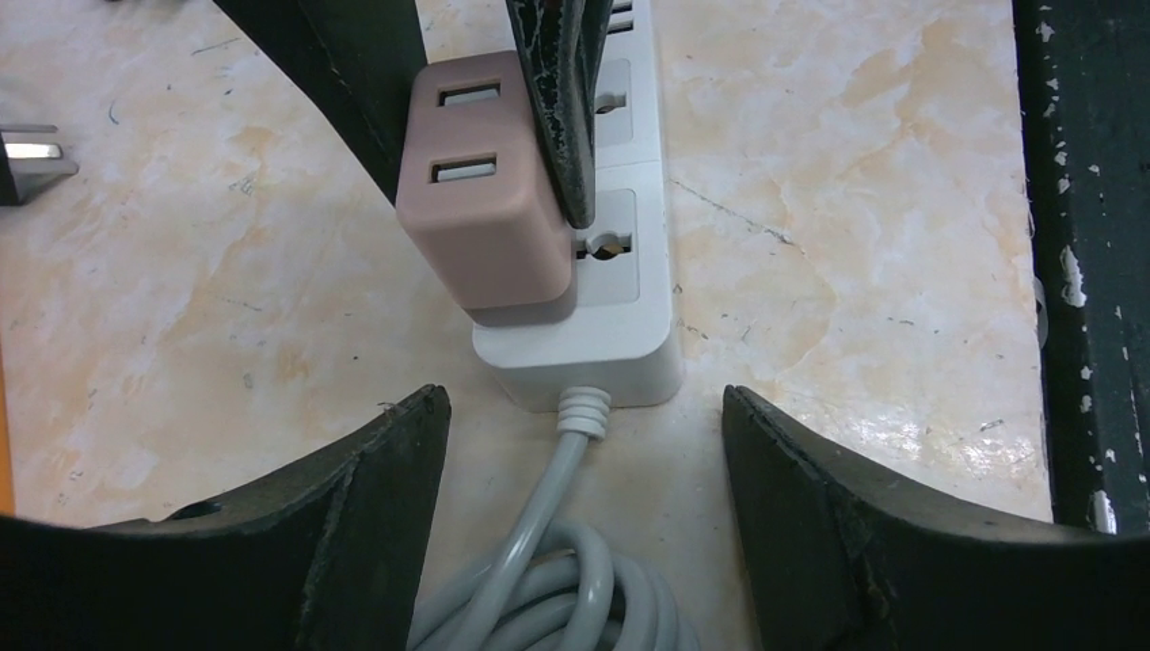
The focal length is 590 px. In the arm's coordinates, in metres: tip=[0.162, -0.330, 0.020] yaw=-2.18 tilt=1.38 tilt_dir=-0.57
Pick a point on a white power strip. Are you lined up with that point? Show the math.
White power strip: pixel (609, 349)
Going straight down, the gripper lands at: (584, 401)
Gap right in the image ≈ 0.010 m
Gap up in the image ≈ 0.003 m
Image right, in the arm's axes = (cos(yaw), sin(yaw)) = (cos(-2.18), sin(-2.18)) = (-0.572, -0.820)
Image up, in the arm's axes = (-sin(yaw), cos(yaw)) = (0.820, -0.572)
Move = gap right × image right + gap up × image up = 0.010 × (-0.572, -0.820) + 0.003 × (0.820, -0.572) = (-0.003, -0.010) m
Target = tip + move = (0.162, -0.330) + (-0.003, -0.010) = (0.159, -0.340) m
Distance to move = √((-0.003)² + (-0.010)²) = 0.010 m
Lined up (within 0.02 m)? 0.010 < 0.02, so yes
